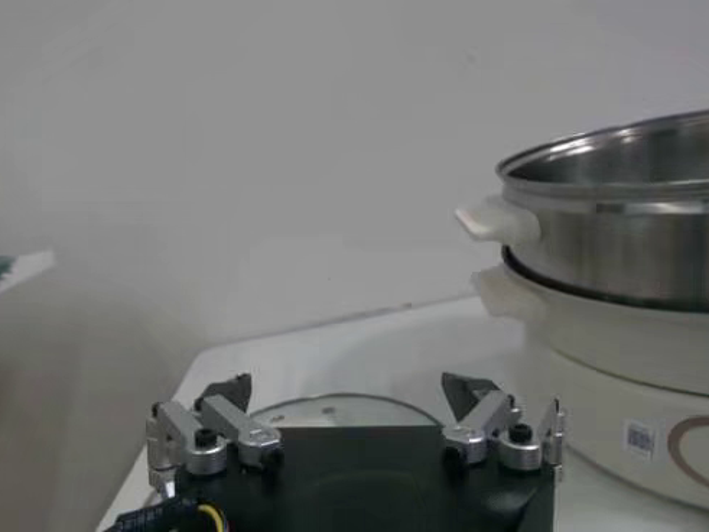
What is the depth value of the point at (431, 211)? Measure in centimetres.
I'd estimate 67.3 cm.
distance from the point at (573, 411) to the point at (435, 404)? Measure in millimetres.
Roughly 162 mm.
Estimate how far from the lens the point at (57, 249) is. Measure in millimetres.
It's about 638 mm away.
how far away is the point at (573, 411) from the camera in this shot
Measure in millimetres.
It's roughly 347 mm from the lens.
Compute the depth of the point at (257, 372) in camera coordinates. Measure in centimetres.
Maybe 60.7 cm.
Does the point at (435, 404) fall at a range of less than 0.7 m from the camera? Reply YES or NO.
YES
